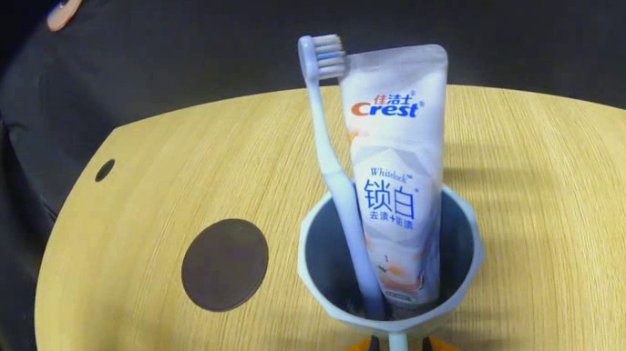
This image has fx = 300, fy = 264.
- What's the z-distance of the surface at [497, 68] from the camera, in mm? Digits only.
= 276
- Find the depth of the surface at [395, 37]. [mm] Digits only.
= 287
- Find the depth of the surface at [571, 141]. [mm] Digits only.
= 218
